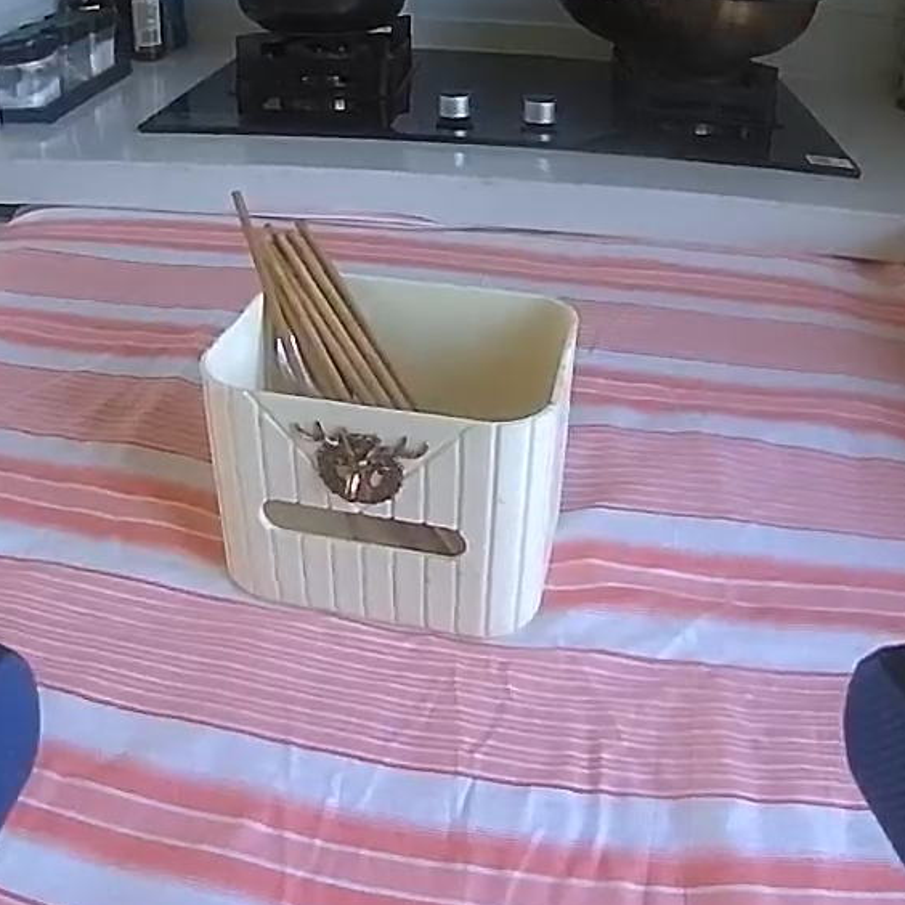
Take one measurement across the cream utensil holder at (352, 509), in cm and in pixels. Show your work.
Actual span ≈ 15.7 cm
Opposite edges: (209, 432), (560, 471)
Apparent span = √((560 − 209)² + (471 − 432)²) = 353 px
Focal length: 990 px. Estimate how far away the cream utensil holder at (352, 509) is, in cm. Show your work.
Depth = focal length × actual span / apparent span = 990 × 15.7 / 353 = 44.0 cm
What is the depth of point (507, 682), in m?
0.43
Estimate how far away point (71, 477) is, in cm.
55.7
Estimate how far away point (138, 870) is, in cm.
33.6
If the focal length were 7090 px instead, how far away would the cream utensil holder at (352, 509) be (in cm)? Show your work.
Depth = focal length × actual span / apparent span = 7090 × 15.7 / 353 = 315.3 cm
